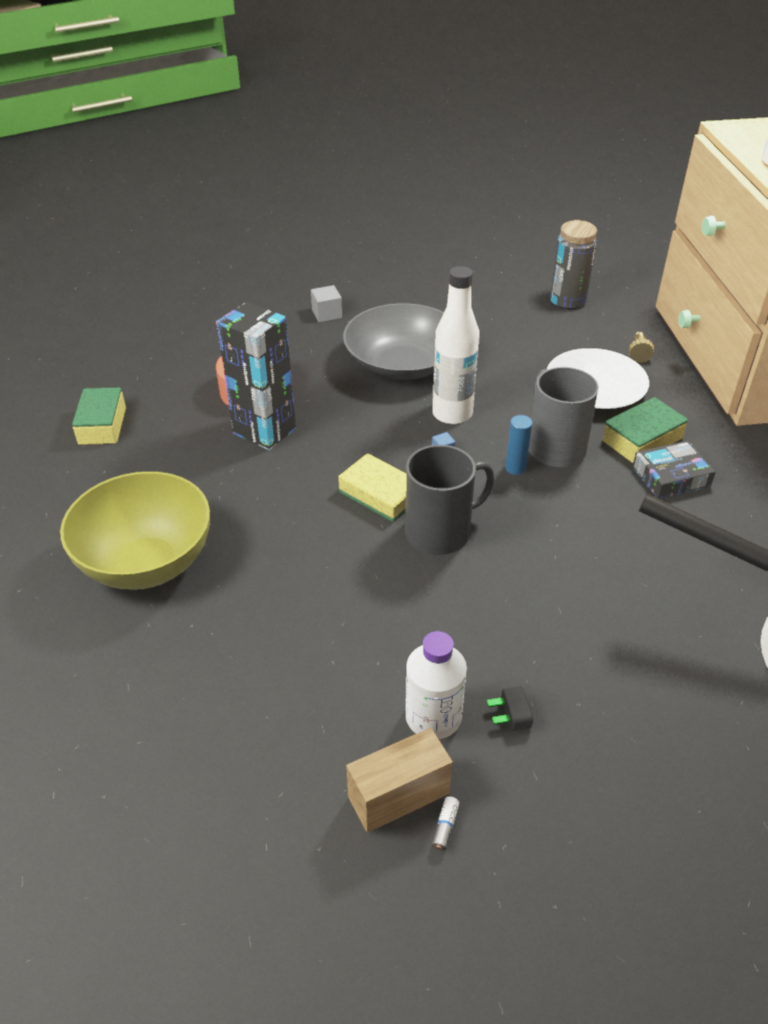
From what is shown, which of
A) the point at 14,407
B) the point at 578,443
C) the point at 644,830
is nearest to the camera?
the point at 644,830

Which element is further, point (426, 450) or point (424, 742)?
point (426, 450)

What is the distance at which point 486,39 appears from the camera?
2.620 metres

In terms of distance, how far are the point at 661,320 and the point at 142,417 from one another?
2.855 feet

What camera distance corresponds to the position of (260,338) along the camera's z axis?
118.5cm

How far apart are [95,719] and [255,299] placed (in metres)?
0.863

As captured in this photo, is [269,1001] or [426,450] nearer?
[269,1001]

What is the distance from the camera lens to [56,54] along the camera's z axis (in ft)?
6.997

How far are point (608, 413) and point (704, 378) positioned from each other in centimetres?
17.3

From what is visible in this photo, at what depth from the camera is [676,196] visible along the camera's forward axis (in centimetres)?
189.0

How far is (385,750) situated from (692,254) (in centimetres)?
94.3

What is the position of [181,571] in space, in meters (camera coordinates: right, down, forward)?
(-0.242, 0.071, 1.092)

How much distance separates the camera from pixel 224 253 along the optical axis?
1.723m

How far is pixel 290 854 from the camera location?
0.876 meters

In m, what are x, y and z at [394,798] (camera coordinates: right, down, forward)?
(0.010, 0.273, 0.872)

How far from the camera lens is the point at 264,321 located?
120.4cm

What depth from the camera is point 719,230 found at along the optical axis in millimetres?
1316

